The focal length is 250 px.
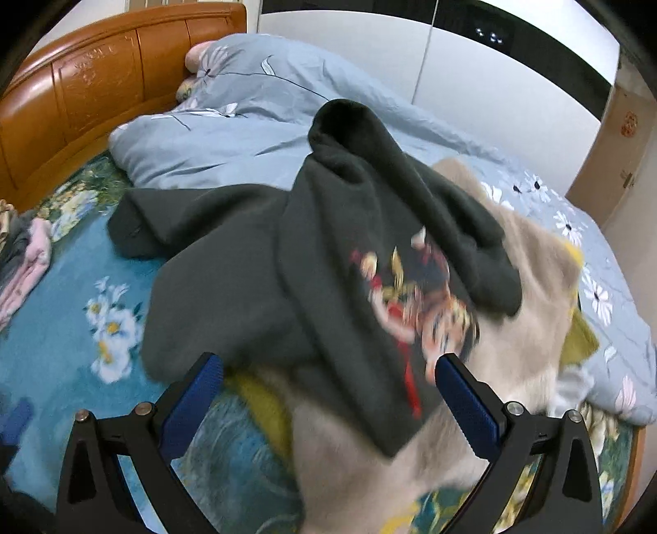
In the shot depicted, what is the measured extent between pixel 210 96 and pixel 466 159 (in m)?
0.809

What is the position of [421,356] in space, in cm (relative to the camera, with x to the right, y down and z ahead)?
(5.7, 4.5, 14.0)

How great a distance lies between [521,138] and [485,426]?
4.664ft

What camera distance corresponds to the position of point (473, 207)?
0.598ft

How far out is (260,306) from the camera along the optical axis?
16.1 cm

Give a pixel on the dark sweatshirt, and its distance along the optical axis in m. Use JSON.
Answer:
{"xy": [370, 247], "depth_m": 0.154}

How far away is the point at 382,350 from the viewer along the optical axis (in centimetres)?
13.7

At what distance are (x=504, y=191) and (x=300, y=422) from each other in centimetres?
72.0

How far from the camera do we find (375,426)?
0.408ft

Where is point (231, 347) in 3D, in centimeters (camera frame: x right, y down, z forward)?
(-6.2, 4.3, 15.2)

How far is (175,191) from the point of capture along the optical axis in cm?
26.1

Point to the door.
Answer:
[628, 119]

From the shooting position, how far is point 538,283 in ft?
0.660

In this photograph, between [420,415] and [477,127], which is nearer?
[420,415]

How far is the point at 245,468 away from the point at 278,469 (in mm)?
32

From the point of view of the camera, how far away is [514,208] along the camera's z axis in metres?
0.486

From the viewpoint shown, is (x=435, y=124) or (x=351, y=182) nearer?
(x=351, y=182)

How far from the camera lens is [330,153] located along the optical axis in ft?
0.615

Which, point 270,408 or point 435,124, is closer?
point 270,408
